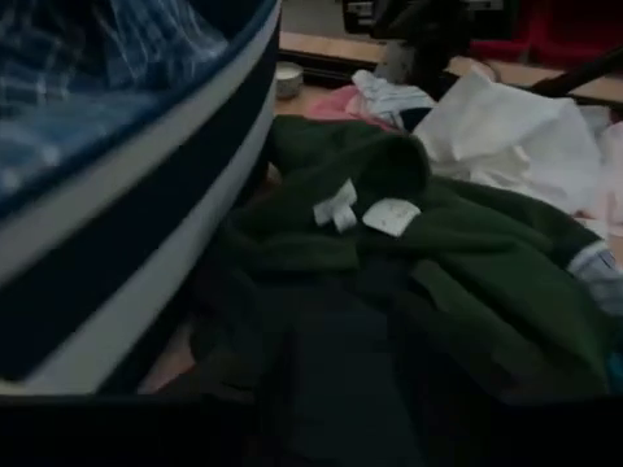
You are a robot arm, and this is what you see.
Q1. Seen from the wrist camera, should the robot steer its gripper left or right to retreat from the plaid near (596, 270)?
A1. left

Q2. A person faces the camera. To push the plaid toward the white tag near (388, 215), which way should they slide it, their left or right?
A2. right

Q3. If the white tag near (388, 215) switched sides relative to the gripper, would it end up on the camera's left?
A3. yes

